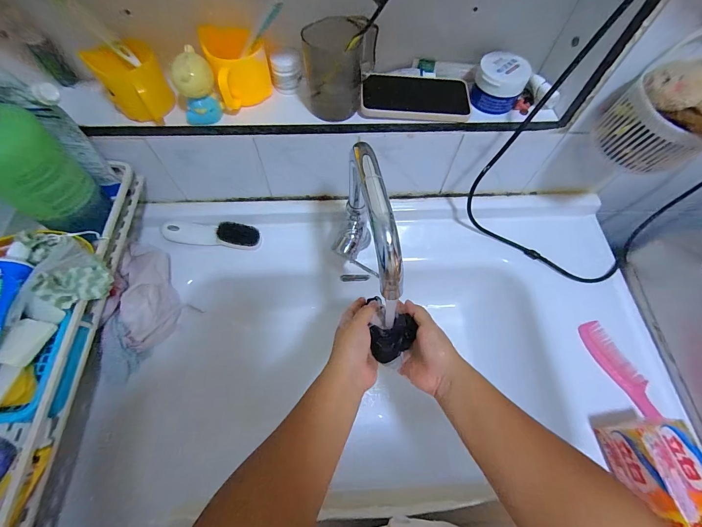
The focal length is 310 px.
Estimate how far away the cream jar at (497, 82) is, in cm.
43.5
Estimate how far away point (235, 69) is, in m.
0.388
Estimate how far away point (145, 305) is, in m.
0.429
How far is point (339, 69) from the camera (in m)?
0.377
